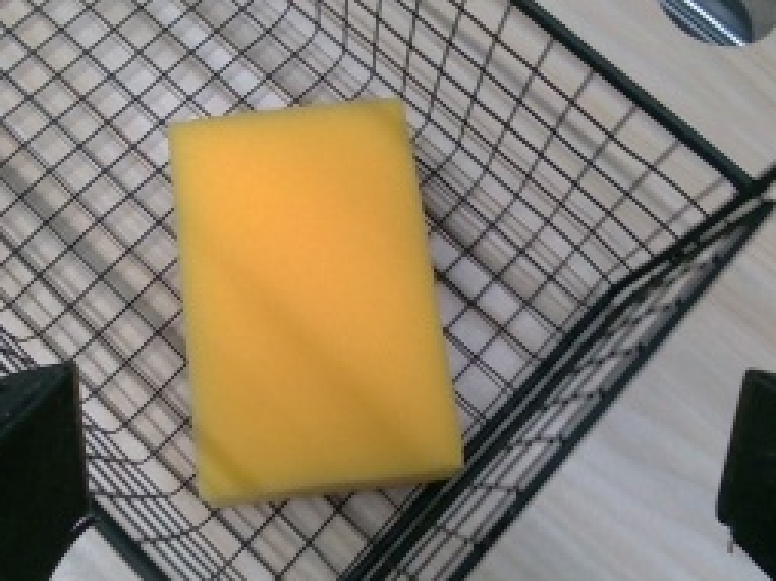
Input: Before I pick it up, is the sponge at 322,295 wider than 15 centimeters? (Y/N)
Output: N.
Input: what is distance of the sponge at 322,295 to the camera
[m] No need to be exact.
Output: 0.18
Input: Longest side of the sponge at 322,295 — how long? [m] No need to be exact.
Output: 0.11
